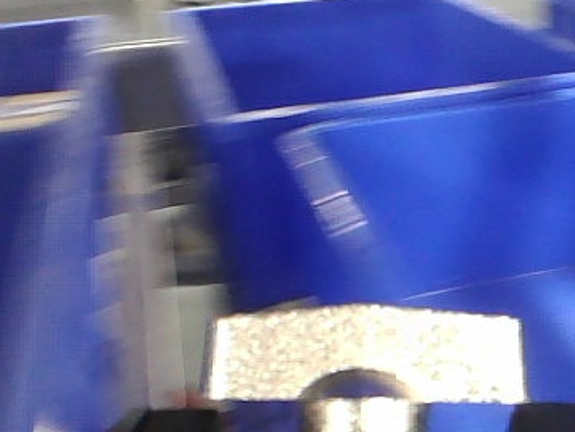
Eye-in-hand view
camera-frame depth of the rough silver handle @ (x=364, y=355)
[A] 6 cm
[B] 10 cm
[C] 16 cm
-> [B]
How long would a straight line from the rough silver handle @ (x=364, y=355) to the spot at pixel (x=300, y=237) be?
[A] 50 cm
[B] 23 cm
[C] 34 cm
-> [A]
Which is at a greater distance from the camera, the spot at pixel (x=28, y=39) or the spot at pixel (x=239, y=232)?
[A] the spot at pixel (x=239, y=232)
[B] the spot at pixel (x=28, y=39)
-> [B]
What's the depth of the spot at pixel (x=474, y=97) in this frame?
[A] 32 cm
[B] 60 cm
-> [B]
